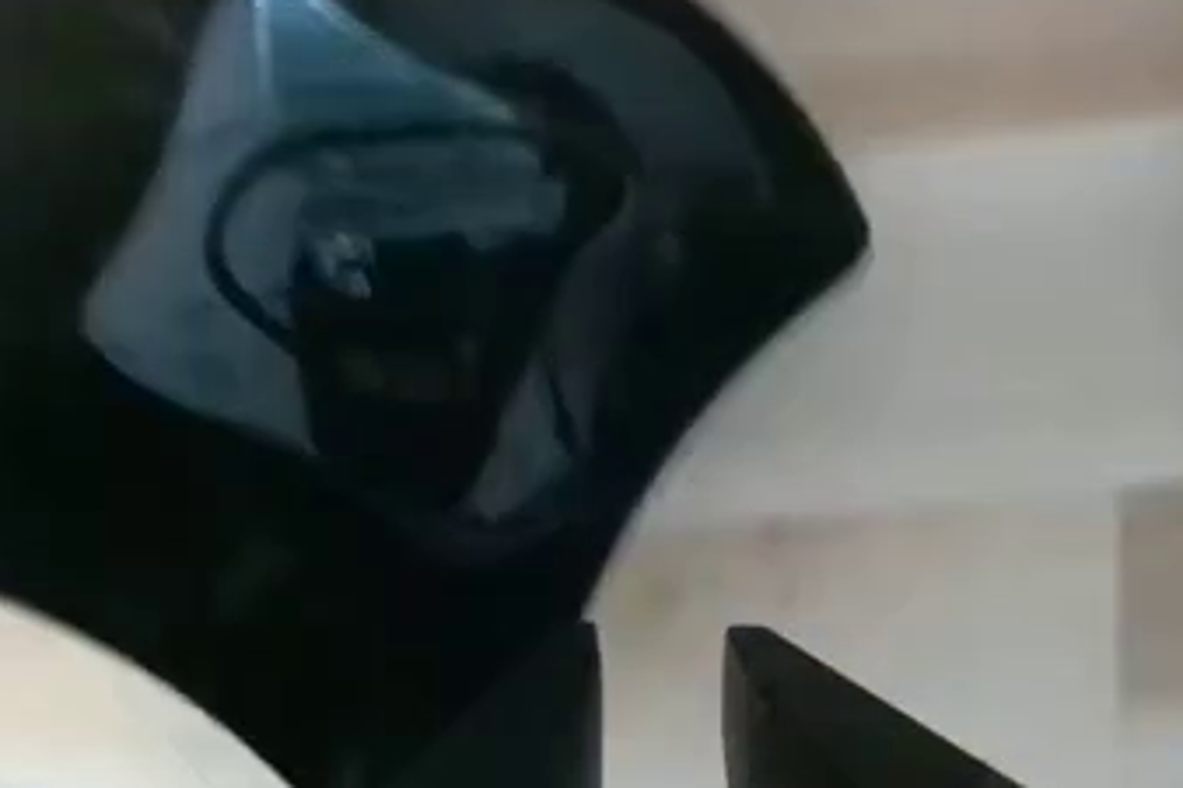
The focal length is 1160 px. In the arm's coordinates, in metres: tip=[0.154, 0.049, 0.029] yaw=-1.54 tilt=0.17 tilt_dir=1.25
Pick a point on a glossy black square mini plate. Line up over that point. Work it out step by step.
Glossy black square mini plate: at (309, 295)
Where the gripper would land: (695, 517)
Error right in the image ≈ -0.046 m
Error up in the image ≈ 0.029 m
Image right, in the arm's axes = (cos(yaw), sin(yaw)) = (cos(-1.54), sin(-1.54)) = (0.031, -1.000)
Image up, in the arm's axes = (-sin(yaw), cos(yaw)) = (1.000, 0.031)
Move = error right * image right + error up * image up = -0.046 * (0.031, -1.000) + 0.029 * (1.000, 0.031) = (0.028, 0.047) m
Goal = tip + move = (0.154, 0.049) + (0.028, 0.047) = (0.182, 0.096) m
Length of the move = sqrt(0.028^2 + 0.047^2) = 0.055 m
Lined up before the move (within 0.02 m)? 0.055 >= 0.02, so no
